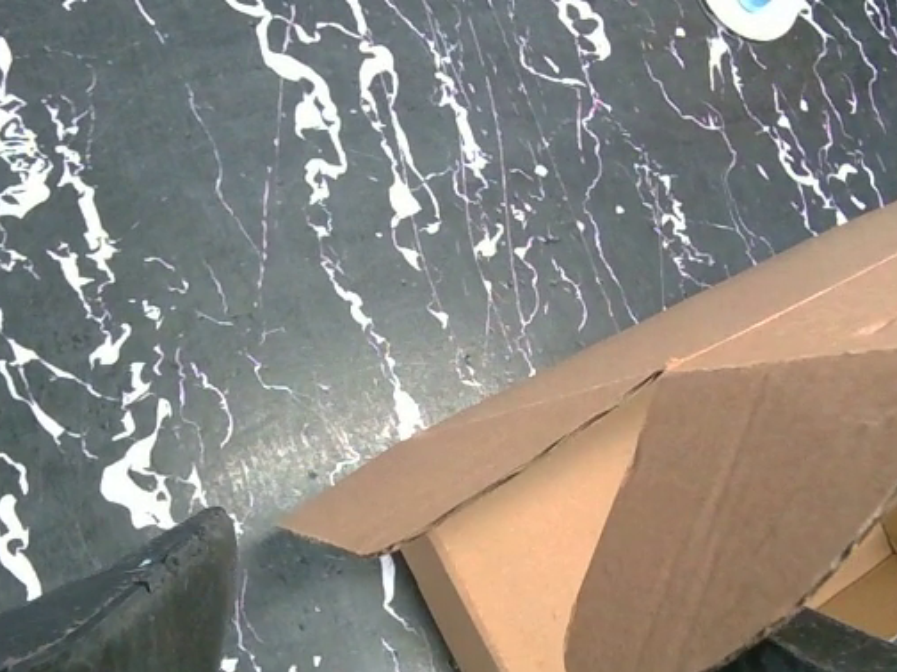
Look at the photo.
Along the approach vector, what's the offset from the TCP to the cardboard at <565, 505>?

136 millimetres

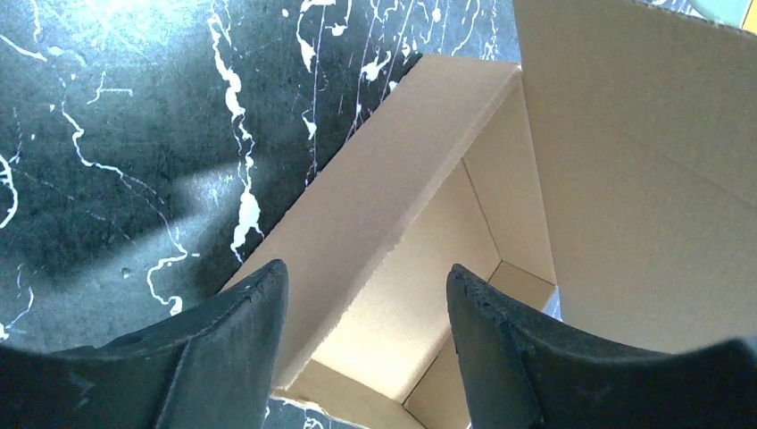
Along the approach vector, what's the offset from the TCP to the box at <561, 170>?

72 millimetres

